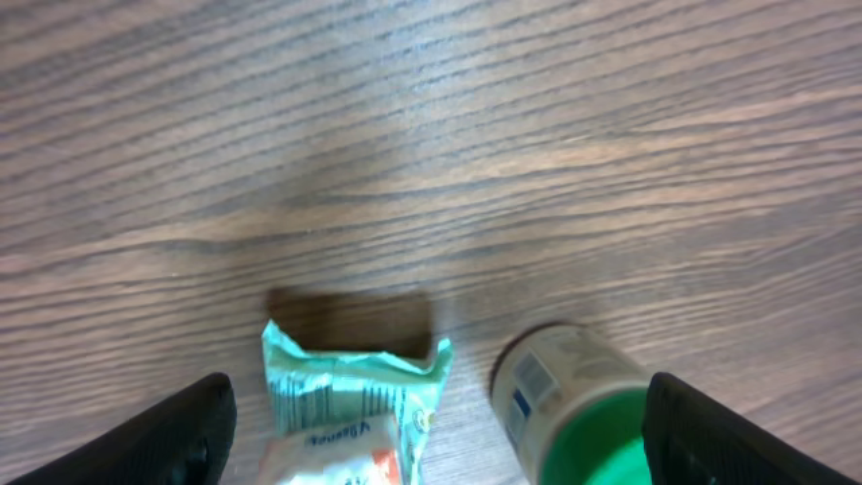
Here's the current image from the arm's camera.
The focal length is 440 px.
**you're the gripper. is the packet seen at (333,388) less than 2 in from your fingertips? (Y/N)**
N

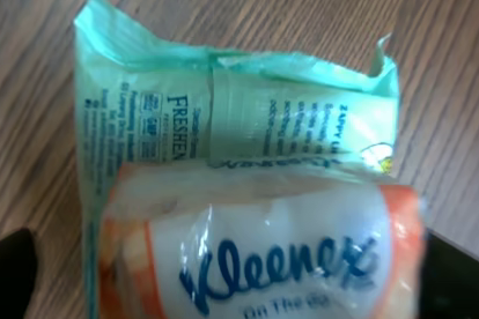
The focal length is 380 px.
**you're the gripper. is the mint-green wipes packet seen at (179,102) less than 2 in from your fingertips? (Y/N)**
Y

